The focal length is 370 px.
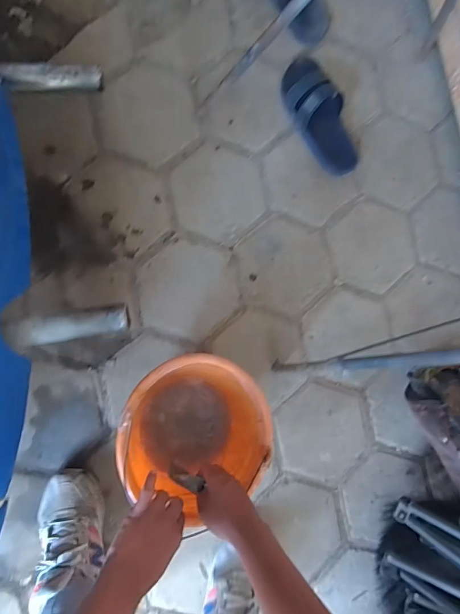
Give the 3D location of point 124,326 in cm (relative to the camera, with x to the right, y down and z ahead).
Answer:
(-13.5, 2.4, 47.8)

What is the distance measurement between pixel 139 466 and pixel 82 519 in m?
0.143

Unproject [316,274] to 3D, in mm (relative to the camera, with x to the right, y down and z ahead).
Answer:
(182, -68, 786)

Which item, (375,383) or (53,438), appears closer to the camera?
(53,438)

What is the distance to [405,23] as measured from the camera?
872 millimetres

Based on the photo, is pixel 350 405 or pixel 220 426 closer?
pixel 220 426

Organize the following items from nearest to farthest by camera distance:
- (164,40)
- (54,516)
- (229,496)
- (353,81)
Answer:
(229,496) < (54,516) < (164,40) < (353,81)

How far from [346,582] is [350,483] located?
21.1 centimetres

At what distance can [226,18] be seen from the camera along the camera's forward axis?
80.4 cm

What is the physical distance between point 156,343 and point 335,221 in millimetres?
451

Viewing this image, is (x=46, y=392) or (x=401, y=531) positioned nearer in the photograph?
(x=46, y=392)

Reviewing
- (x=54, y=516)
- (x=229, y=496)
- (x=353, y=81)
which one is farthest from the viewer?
(x=353, y=81)

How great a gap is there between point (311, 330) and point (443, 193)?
440 millimetres

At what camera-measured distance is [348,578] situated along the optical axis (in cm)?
78.8

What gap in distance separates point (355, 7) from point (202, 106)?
1.491 feet

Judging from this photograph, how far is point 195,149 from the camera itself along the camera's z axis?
76.1 cm

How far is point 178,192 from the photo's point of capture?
751 mm

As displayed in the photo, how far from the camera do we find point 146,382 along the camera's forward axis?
56.6cm

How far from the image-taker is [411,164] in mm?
842

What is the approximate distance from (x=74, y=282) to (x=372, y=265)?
0.618 meters

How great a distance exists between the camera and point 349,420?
2.579ft

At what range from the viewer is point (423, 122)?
85.8cm

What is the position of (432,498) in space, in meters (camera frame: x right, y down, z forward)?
(0.431, 0.406, 0.794)
